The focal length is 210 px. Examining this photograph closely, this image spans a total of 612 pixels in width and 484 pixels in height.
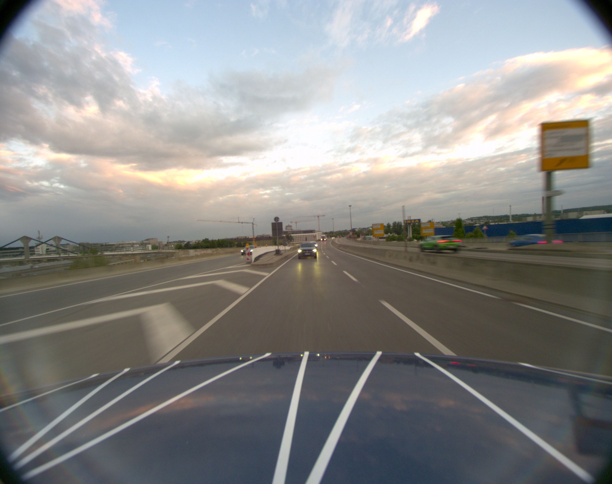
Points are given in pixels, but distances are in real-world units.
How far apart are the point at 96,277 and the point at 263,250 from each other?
20.9 meters

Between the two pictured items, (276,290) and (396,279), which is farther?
(396,279)

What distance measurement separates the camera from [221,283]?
9541 millimetres

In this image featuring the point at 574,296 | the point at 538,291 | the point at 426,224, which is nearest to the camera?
the point at 574,296

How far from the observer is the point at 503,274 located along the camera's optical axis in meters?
6.48

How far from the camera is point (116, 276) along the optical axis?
1279 cm

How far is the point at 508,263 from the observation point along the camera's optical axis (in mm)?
12212

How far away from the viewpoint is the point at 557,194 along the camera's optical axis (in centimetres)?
1352

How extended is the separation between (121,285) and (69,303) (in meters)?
3.18

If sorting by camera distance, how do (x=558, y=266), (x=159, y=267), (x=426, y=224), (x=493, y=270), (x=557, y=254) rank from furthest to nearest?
(x=426, y=224)
(x=159, y=267)
(x=557, y=254)
(x=558, y=266)
(x=493, y=270)

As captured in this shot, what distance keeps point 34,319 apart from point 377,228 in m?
58.9

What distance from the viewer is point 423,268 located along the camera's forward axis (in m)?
11.0

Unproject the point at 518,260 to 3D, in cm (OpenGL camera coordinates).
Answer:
(1349, -103, -1371)

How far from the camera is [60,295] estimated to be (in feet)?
27.0

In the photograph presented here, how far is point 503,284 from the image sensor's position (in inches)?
254

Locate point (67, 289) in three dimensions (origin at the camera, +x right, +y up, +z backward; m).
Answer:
(-10.48, -1.96, -9.39)

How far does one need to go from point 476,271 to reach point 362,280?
4.20m

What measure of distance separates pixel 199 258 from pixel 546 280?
26052 mm

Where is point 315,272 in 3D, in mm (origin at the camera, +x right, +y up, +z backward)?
(519, -1711, -13345)

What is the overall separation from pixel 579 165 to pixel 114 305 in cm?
2460

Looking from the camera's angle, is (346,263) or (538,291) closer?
(538,291)

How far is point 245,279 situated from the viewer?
34.3 feet

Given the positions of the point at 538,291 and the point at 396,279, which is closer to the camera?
the point at 538,291
